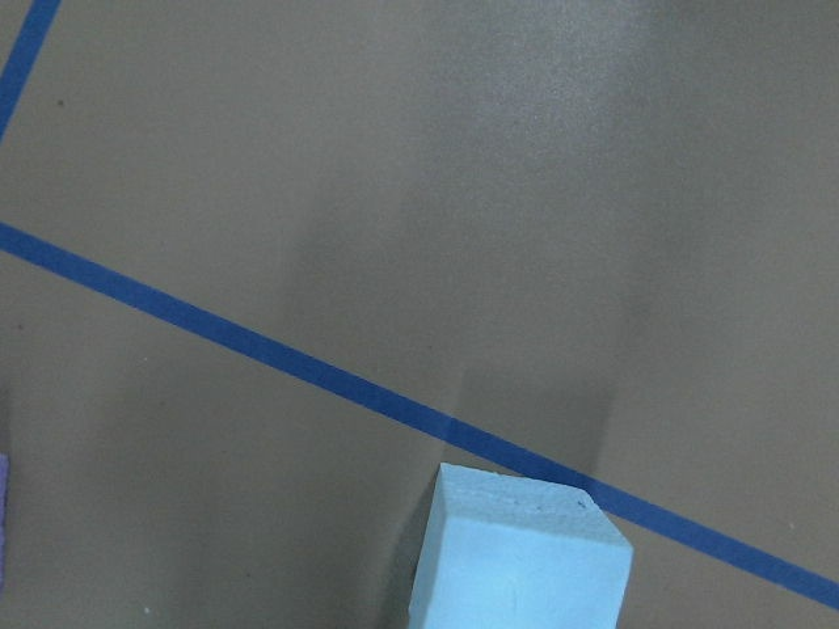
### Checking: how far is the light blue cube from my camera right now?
0.183m.

